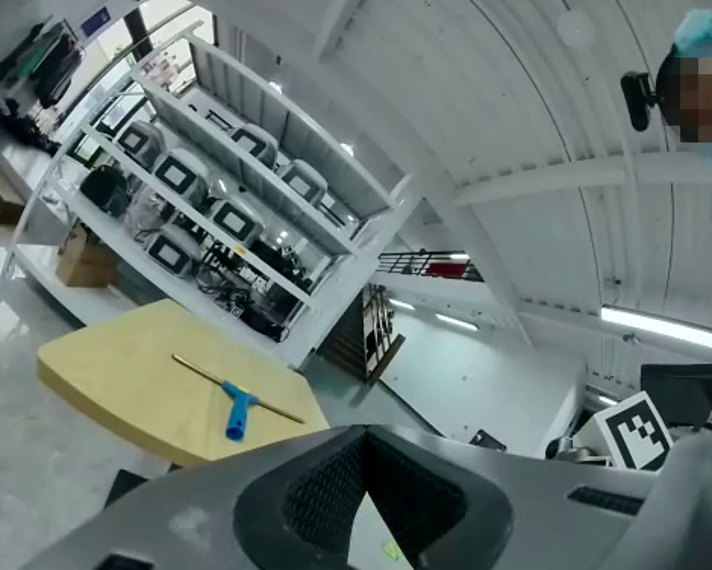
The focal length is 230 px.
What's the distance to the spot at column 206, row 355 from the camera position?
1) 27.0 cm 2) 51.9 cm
2
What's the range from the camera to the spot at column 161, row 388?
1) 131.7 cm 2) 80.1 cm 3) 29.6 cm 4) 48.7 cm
3
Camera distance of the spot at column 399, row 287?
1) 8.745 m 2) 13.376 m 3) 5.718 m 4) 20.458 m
3
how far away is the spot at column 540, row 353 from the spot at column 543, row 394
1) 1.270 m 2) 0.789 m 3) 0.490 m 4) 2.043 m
2
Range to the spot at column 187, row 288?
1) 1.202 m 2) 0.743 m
1
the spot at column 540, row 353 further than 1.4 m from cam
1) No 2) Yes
2
